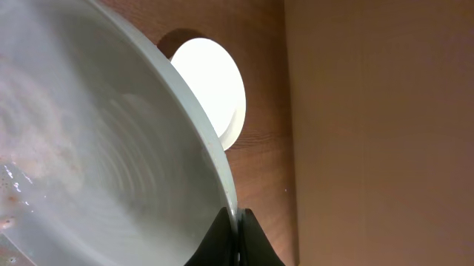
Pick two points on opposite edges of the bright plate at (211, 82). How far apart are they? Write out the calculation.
True size ≈ 18.2 cm
Edges: (189, 40), (242, 128)
Size in the image = √((242 − 189)² + (128 − 40)²) = 103 px
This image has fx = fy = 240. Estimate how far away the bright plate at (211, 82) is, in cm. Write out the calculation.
Distance = focal length × true size / size in the image = 240 × 18.2 / 103 = 42.4 cm
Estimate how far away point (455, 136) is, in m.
0.48
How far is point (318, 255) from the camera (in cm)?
67.0
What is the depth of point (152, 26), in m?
0.33
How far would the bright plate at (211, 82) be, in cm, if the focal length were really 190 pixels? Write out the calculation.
Distance = focal length × true size / size in the image = 190 × 18.2 / 103 = 33.6 cm
